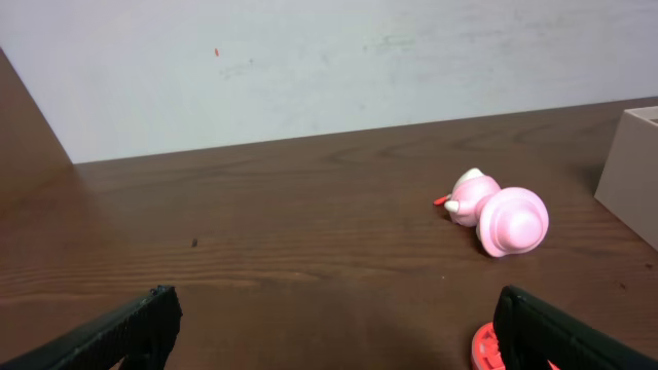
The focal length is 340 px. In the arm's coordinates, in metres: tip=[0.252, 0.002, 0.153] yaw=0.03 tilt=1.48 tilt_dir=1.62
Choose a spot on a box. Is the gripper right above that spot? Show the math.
Box: pixel (627, 190)
Spot straight below the gripper: below the image
Error right in the image ~ 0.274 m
Error up in the image ~ 0.210 m
Image right, in the arm's axes = (cos(yaw), sin(yaw)) = (cos(0.03), sin(0.03)) = (1.000, 0.030)
Image up, in the arm's axes = (-sin(yaw), cos(yaw)) = (-0.030, 1.000)
Move = error right * image right + error up * image up = 0.274 * (1.000, 0.030) + 0.210 * (-0.030, 1.000) = (0.268, 0.218) m
Target = tip + move = (0.252, 0.002) + (0.268, 0.218) = (0.520, 0.220) m
Length of the move = sqrt(0.268**2 + 0.218**2) = 0.345 m
Lined up (within 0.02 m)? 0.345 >= 0.02, so no
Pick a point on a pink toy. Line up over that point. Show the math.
Pink toy: pixel (508, 214)
Spot straight below the gripper: below the image
Error right in the image ~ 0.143 m
Error up in the image ~ 0.175 m
Image right, in the arm's axes = (cos(yaw), sin(yaw)) = (cos(0.03), sin(0.03)) = (1.000, 0.030)
Image up, in the arm's axes = (-sin(yaw), cos(yaw)) = (-0.030, 1.000)
Move = error right * image right + error up * image up = 0.143 * (1.000, 0.030) + 0.175 * (-0.030, 1.000) = (0.138, 0.179) m
Target = tip + move = (0.252, 0.002) + (0.138, 0.179) = (0.390, 0.181) m
Length of the move = sqrt(0.138**2 + 0.179**2) = 0.226 m
Lined up before the move (within 0.02 m)? 0.226 >= 0.02, so no
